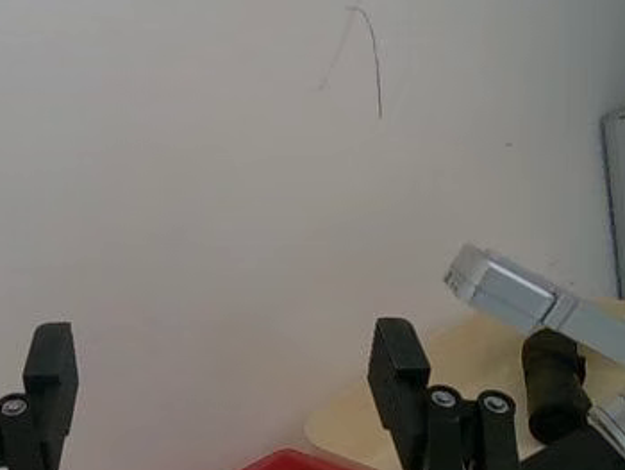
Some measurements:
1. Range to the point at [152, 461] in mm?
553
2. What's the distance to the point at [320, 159] from the camera position in mm?
679
3. What is the distance between the point at [481, 235] and the point at [36, 154], measured point to point in mm?
536
4. Estimate depth: the point at [254, 63]. (Unit: mm)
624
5. How far apart, point to point, are the point at [241, 317] and the point at [320, 159] in mm?
170
6. Please tell me the depth of the point at [36, 154] as seen from the camera. (Unit: mm)
487
7. Give me the depth of the point at [241, 317]. (Unit: mm)
615
8. Range to the point at [541, 435] in mm?
647
